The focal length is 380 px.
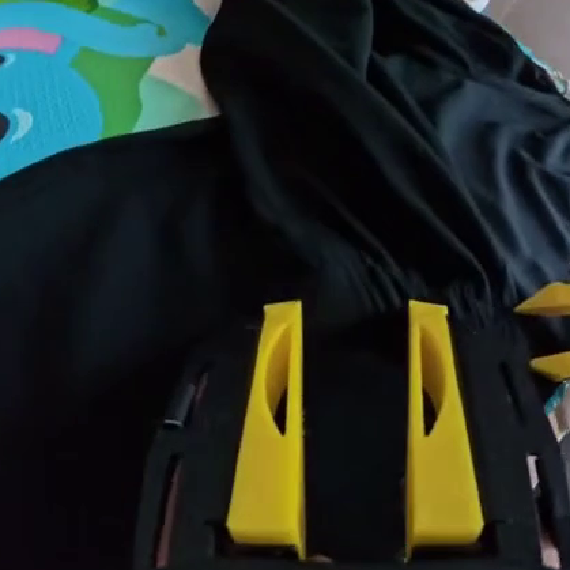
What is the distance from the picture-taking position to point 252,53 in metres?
0.26

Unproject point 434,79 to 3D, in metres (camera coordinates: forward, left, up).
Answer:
(0.342, -0.145, 0.215)

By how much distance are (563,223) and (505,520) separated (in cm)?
34.3

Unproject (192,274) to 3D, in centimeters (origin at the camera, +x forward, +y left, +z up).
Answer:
(18.7, 4.6, 0.5)

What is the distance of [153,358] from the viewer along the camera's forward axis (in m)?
0.16

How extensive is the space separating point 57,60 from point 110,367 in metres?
0.25

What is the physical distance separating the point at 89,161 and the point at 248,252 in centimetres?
10.7

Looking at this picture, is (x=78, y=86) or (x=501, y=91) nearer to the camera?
(x=78, y=86)

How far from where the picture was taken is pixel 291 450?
0.244ft

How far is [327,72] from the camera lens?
0.23m

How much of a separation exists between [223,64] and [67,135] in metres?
0.13

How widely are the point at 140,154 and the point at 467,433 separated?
8.55 inches

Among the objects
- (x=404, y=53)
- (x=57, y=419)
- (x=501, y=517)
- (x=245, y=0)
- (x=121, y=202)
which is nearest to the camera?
(x=501, y=517)

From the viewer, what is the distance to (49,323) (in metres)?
0.16

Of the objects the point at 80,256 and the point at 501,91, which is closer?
the point at 80,256

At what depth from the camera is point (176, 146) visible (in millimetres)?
224

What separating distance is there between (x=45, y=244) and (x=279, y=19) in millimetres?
222

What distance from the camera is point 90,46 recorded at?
0.27 meters

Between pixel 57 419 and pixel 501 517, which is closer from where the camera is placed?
pixel 501 517

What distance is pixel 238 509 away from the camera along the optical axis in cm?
6.5

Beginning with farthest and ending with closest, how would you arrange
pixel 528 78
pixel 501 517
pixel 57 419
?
pixel 528 78, pixel 57 419, pixel 501 517

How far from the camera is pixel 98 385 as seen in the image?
0.505 ft

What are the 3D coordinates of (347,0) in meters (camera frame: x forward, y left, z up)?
(0.277, -0.042, 0.247)
